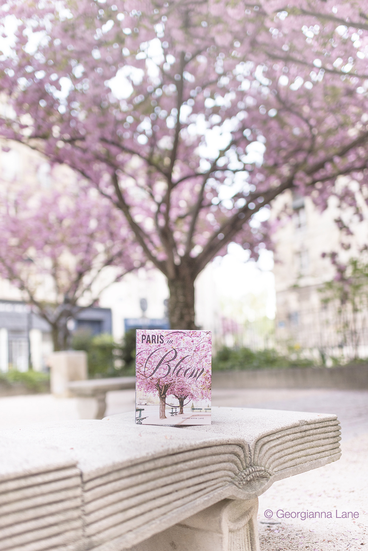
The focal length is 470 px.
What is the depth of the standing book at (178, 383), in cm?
185.9
